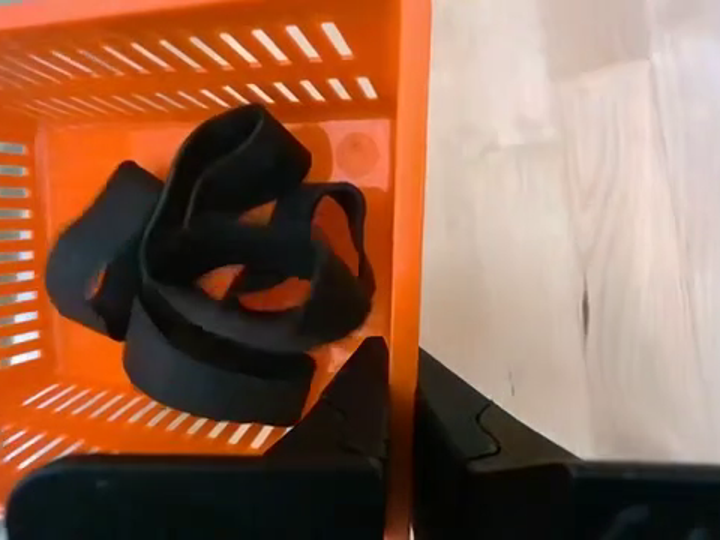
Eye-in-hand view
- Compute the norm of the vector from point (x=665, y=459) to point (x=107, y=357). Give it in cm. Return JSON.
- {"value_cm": 26.1}
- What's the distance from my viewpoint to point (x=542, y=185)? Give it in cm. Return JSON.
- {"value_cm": 27.4}
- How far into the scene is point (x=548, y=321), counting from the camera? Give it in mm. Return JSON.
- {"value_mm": 258}
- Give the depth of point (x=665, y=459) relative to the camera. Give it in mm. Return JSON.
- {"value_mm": 228}
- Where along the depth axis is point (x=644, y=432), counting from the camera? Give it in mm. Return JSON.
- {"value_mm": 233}
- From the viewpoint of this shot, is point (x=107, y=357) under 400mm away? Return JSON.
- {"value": true}
